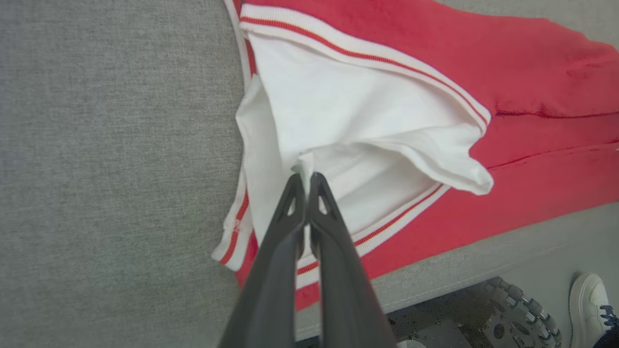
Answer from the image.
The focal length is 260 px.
> Please tell me the depth of the surface at x=334, y=150 as seen from the camera. Report lengths in centimeters.
13.5 cm.
> distance camera the surface at x=107, y=226
Report lengths in centimeters.
12.5 cm.
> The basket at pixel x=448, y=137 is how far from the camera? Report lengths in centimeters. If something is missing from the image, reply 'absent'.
absent
> Give a pixel on the garment, and its distance along the optical axis in centimeters. If something is missing from the image, reply 'absent'.
x=384, y=112, 14.9 cm
